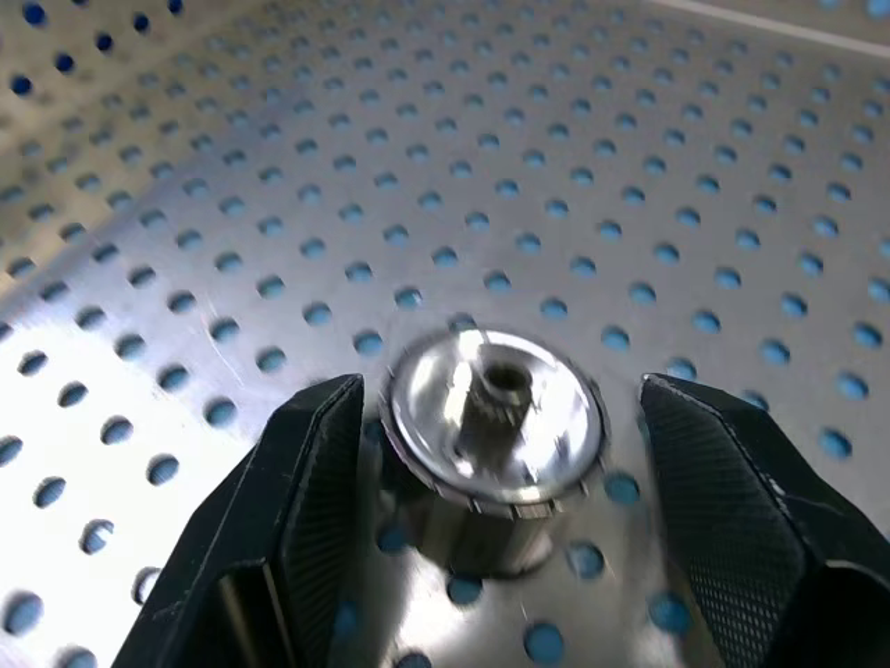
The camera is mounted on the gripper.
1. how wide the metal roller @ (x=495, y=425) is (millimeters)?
around 33 millimeters
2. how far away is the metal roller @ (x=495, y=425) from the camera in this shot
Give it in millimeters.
around 84 millimeters
